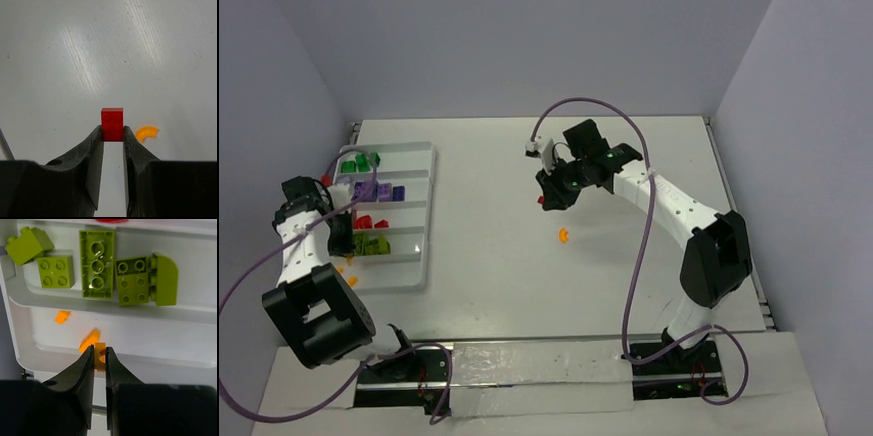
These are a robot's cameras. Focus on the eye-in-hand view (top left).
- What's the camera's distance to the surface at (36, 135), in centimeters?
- 34.9 cm
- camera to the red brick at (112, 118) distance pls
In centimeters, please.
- 12.9 cm
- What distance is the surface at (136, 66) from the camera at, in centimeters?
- 29.1 cm
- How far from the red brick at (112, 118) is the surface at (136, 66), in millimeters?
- 184 mm
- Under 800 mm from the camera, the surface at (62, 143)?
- Yes
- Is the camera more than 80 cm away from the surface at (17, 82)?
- No
